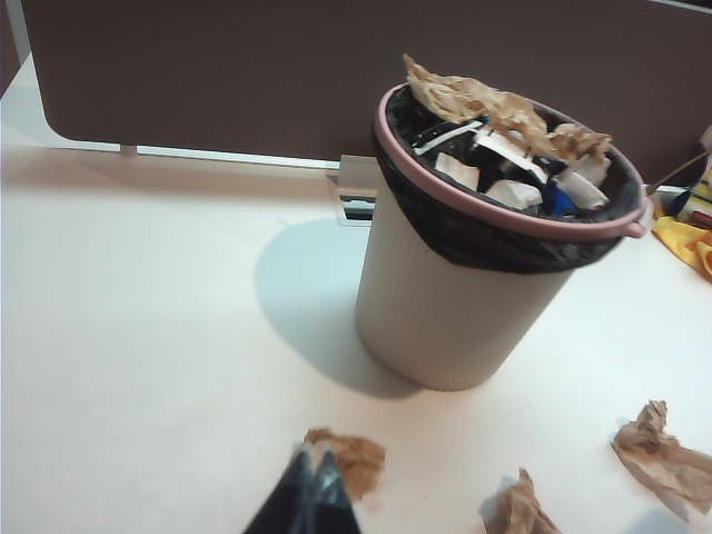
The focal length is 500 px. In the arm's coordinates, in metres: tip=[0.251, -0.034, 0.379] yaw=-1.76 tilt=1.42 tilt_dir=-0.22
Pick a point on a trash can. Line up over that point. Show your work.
Trash can: pixel (456, 299)
Spot straight below the gripper: below the image
Offset right in the image: about 0.132 m
Offset up in the image: about 0.294 m
Image right, in the arm's axes = (cos(yaw), sin(yaw)) = (cos(-1.76), sin(-1.76)) = (-0.188, -0.982)
Image up, in the arm's axes = (-sin(yaw), cos(yaw)) = (0.982, -0.188)
Move = offset right * image right + offset up * image up = 0.132 * (-0.188, -0.982) + 0.294 * (0.982, -0.188) = (0.264, -0.185) m
New position = tip + move = (0.251, -0.034) + (0.264, -0.185) = (0.515, -0.219) m
Distance to move = sqrt(0.264^2 + (-0.185)^2) = 0.322 m
Lined up before moving (within 0.02 m)? 0.322 >= 0.02, so no
